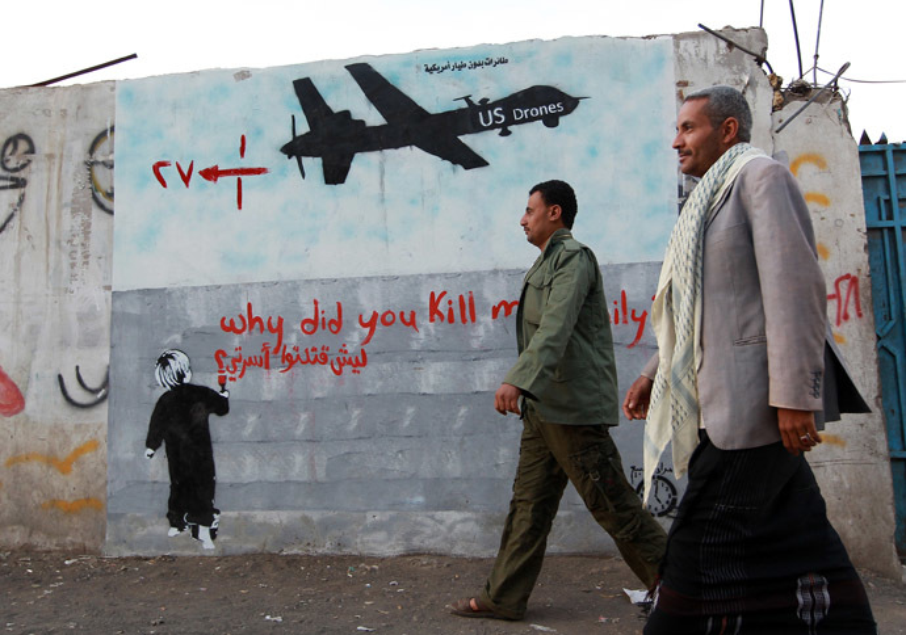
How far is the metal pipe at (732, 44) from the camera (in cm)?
412.5
